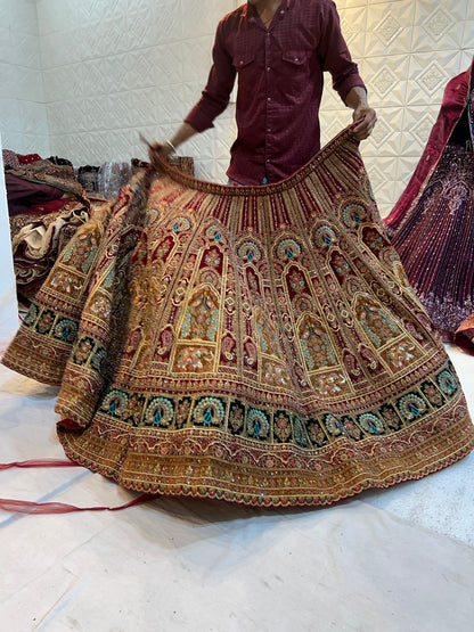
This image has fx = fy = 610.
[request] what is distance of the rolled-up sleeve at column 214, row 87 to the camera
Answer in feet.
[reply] 8.1ft
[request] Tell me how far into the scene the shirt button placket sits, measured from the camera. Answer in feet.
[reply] 7.6ft
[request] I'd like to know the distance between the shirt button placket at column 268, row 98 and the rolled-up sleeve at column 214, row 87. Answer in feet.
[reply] 0.9ft
